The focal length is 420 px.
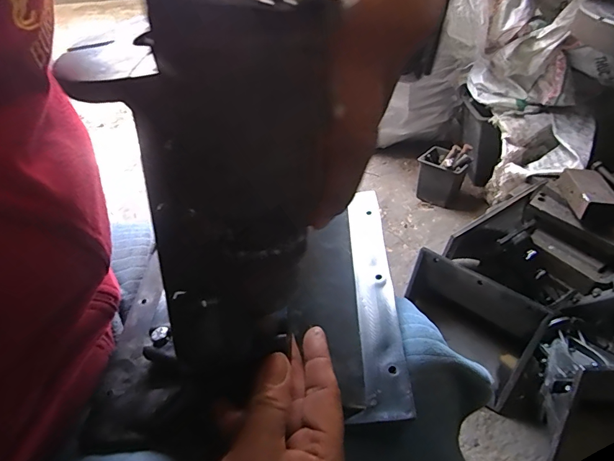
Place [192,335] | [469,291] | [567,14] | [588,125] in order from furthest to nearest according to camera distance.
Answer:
[588,125] → [567,14] → [469,291] → [192,335]

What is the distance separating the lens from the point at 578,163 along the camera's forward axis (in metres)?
1.113

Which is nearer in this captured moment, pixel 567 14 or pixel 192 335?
pixel 192 335

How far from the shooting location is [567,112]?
1169 millimetres

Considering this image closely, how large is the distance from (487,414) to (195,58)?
0.849 m

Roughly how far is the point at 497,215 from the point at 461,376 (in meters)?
0.614

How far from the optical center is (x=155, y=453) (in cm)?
27.9

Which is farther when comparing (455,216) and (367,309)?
(455,216)

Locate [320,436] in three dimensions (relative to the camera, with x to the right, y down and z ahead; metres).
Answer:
(0.007, 0.108, 0.219)

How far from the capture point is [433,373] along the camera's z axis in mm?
313

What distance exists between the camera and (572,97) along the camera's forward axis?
1.154 m

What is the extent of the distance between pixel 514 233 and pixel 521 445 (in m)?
0.396

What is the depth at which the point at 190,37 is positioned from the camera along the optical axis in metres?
0.115

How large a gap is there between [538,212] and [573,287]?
0.203 m

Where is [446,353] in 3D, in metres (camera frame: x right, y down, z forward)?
(0.109, 0.097, 0.325)

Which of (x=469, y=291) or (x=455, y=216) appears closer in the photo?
(x=469, y=291)

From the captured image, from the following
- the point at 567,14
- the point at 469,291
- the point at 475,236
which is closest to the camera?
the point at 469,291

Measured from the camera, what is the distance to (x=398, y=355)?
0.979 ft

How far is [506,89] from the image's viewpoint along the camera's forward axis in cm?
121.2

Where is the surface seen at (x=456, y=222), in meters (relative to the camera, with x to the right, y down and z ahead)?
(0.439, -0.023, 1.210)

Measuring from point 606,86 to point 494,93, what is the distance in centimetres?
29.2

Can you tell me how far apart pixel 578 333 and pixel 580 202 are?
0.345 metres

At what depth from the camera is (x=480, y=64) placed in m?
1.242
